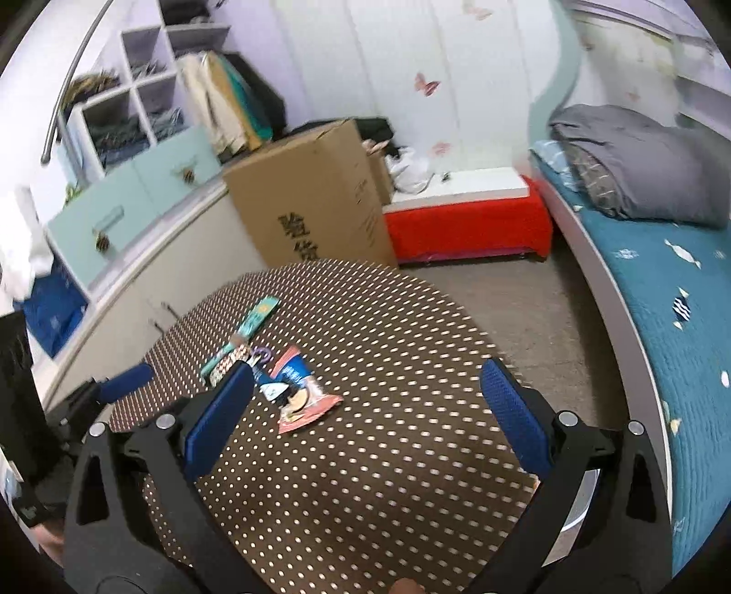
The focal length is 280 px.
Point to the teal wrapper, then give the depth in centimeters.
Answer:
[256,320], 33.9 centimeters

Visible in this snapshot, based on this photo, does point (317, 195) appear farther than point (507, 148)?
No

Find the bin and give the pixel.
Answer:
[580, 503]

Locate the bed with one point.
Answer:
(662,320)

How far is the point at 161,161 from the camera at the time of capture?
730 mm

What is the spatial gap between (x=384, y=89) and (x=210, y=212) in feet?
3.317

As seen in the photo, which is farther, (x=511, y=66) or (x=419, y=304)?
(x=511, y=66)

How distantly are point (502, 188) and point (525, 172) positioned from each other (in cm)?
34.9

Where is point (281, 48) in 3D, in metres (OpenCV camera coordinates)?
(-0.440, -1.203, 1.029)

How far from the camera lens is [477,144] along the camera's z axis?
1.256 metres

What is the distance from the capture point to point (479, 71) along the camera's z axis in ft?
3.256

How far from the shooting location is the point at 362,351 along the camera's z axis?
0.272 metres

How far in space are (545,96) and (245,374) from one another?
1580 mm

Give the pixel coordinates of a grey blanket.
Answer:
[639,160]

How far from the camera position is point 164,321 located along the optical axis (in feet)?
2.244

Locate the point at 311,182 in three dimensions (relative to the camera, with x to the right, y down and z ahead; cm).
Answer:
(-17.7, -31.5, 84.6)

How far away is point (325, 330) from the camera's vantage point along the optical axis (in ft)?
1.016

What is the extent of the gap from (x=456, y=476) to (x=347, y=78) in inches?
61.04

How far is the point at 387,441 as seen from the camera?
19.4 cm

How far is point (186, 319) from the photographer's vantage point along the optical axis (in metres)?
0.420

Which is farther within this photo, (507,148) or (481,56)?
(507,148)
